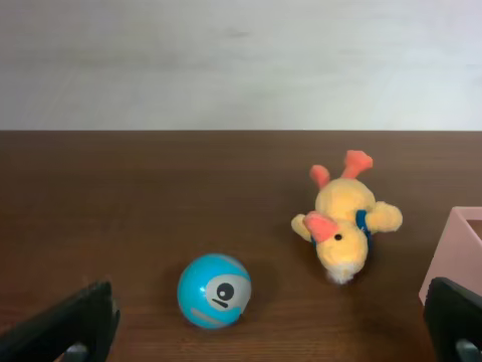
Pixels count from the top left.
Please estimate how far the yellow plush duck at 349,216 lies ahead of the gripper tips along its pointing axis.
0.208 meters along the approach axis.
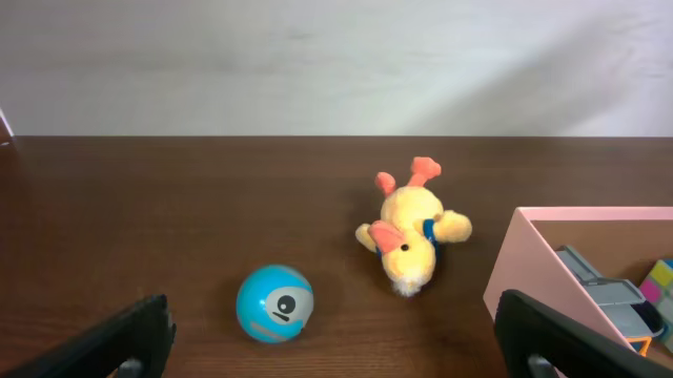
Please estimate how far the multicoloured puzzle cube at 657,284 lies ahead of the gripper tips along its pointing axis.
0.146 meters along the approach axis.
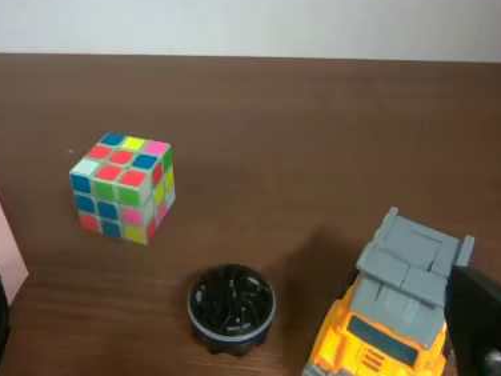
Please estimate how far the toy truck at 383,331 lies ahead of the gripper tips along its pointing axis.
0.071 meters along the approach axis.
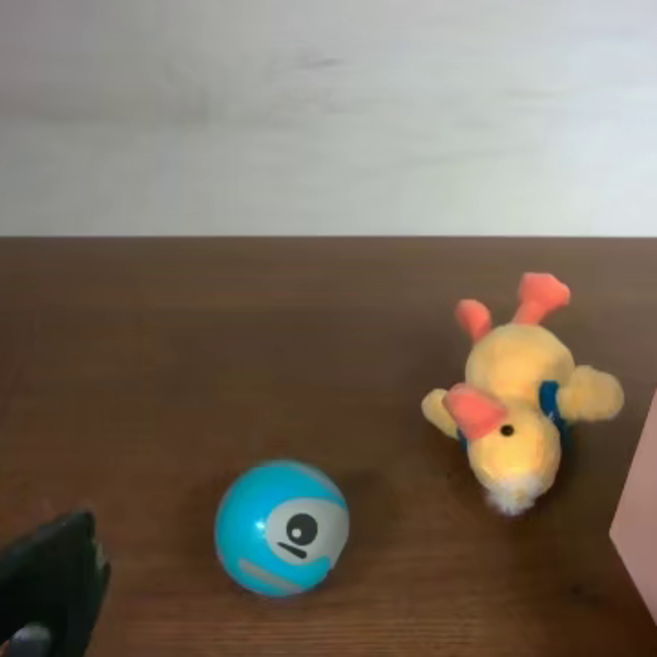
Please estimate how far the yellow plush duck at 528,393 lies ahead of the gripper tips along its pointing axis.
0.208 meters along the approach axis.
